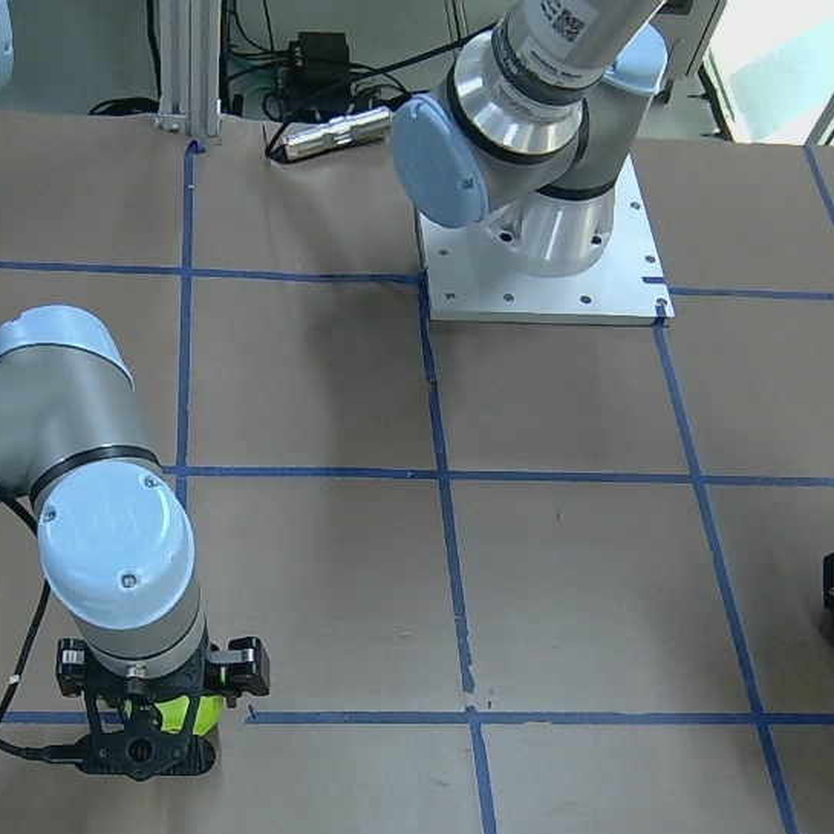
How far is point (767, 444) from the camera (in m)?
1.020
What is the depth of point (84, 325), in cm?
61.0
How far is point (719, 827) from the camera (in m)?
0.830
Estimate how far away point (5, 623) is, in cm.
89.1
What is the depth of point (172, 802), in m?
0.821
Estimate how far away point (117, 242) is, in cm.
110.5
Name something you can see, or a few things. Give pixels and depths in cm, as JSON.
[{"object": "aluminium frame post", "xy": [190, 32], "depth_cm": 108.6}, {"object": "silver flashlight", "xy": [335, 132], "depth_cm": 118.2}]
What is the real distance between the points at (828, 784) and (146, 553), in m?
0.634
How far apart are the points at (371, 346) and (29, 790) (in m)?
0.535
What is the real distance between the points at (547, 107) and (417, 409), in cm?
29.4
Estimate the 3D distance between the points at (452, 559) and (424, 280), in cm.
32.4
